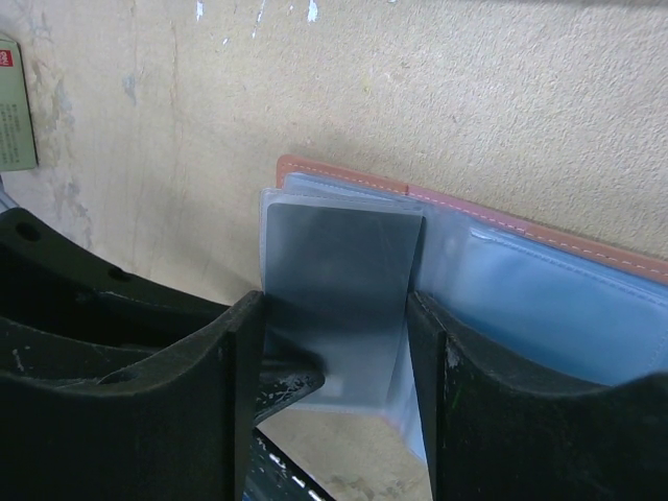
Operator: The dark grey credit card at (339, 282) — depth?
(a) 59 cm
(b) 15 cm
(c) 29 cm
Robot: b
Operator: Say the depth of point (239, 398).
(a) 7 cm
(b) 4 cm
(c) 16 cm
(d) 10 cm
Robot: d
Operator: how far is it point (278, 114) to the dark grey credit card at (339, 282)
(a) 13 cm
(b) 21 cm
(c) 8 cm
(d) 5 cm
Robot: c
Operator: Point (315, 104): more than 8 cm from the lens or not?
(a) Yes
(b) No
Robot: a
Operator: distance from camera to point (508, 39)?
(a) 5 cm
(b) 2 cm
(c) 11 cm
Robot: c
